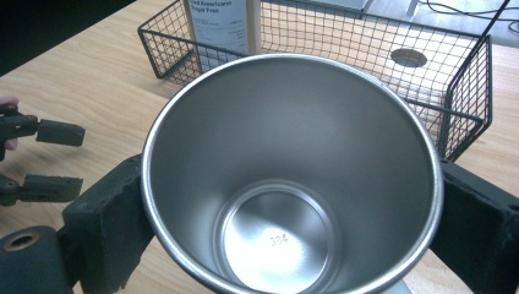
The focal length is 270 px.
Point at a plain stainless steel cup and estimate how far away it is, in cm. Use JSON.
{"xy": [288, 184], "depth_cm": 12.6}
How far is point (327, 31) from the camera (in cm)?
45.1
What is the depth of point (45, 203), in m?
0.268
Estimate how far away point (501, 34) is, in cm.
150.5
